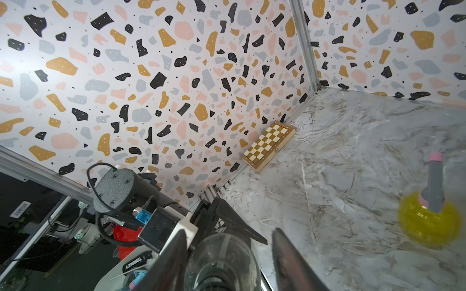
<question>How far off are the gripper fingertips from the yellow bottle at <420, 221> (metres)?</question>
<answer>around 0.441m</answer>
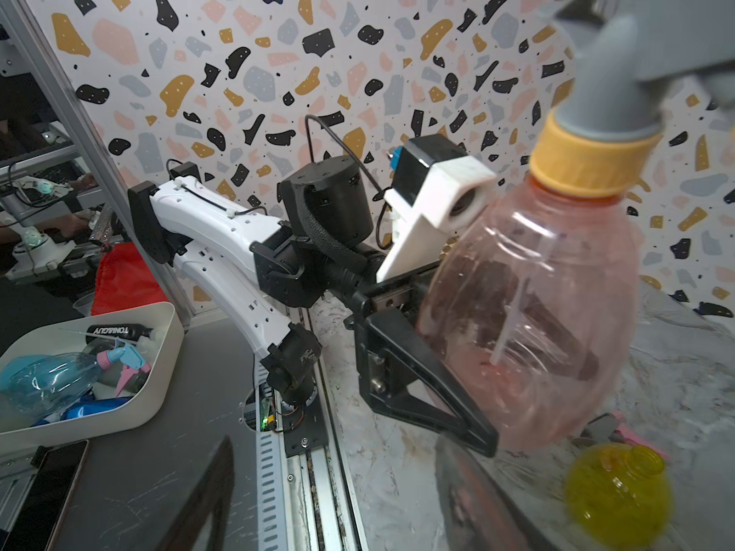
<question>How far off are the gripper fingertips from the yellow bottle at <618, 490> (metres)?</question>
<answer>around 0.417m</answer>
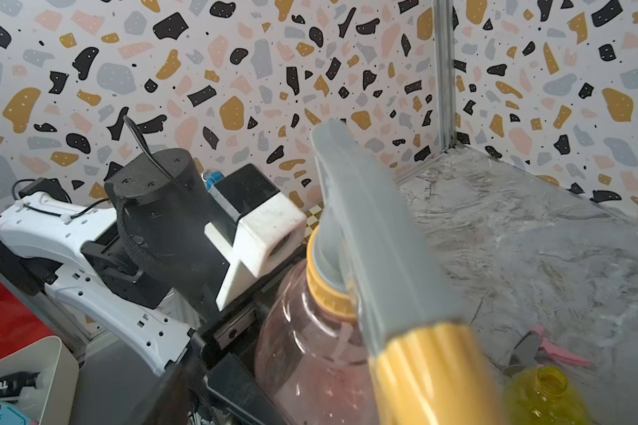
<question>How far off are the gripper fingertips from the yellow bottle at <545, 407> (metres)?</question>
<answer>around 0.398m</answer>
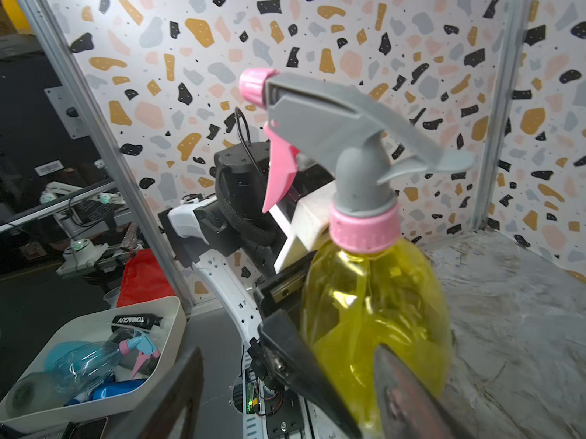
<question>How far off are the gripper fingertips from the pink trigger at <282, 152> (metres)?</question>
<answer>around 0.086m</answer>
